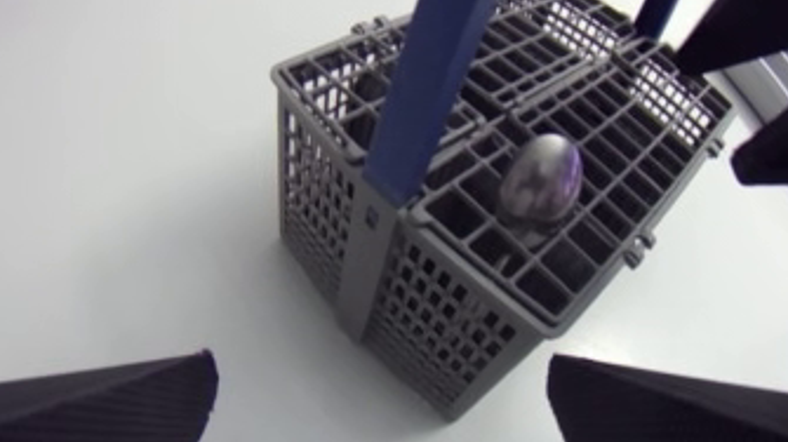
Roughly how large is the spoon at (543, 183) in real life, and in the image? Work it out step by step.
Physical size: about 3.5 cm
Edges: (516, 231), (569, 139)
Apparent size = sqrt((569 - 516)^2 + (231 - 139)^2) = 106 px
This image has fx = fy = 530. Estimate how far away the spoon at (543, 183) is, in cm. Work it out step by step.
Depth = focal length * physical size / apparent size = 530 * 3.5 / 106 = 17.5 cm
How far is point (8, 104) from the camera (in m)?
0.33
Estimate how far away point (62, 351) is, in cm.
23.9
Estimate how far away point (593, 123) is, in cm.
22.1
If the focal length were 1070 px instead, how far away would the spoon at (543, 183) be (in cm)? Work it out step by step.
Depth = focal length * physical size / apparent size = 1070 * 3.5 / 106 = 35.3 cm
